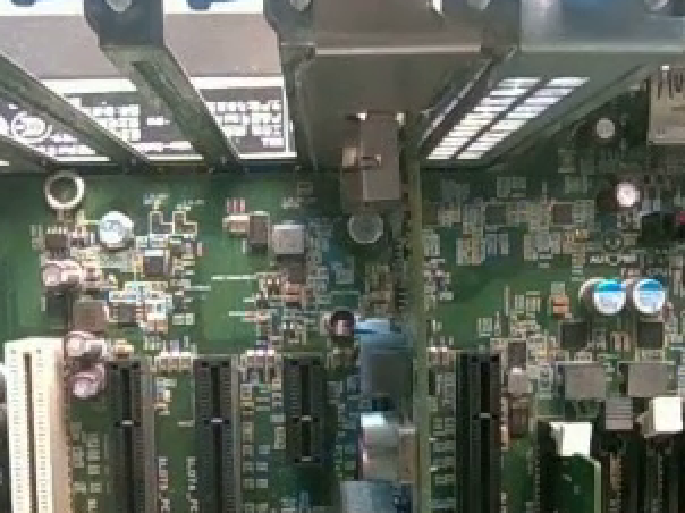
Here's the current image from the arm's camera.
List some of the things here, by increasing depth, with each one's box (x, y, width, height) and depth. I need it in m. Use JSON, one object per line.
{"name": "blue silver capacitor", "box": [626, 277, 41, 41], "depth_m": 0.206}
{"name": "black expansion slot", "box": [281, 354, 48, 116], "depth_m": 0.209}

